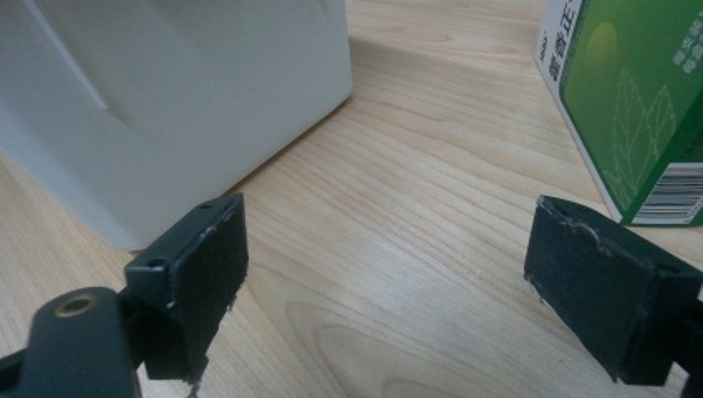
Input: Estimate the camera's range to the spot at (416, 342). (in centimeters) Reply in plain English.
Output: The depth of the spot at (416, 342) is 12 cm.
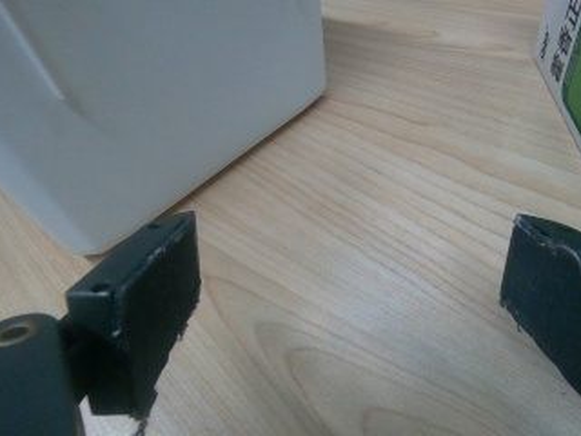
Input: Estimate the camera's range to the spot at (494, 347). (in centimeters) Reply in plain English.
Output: The depth of the spot at (494, 347) is 12 cm.
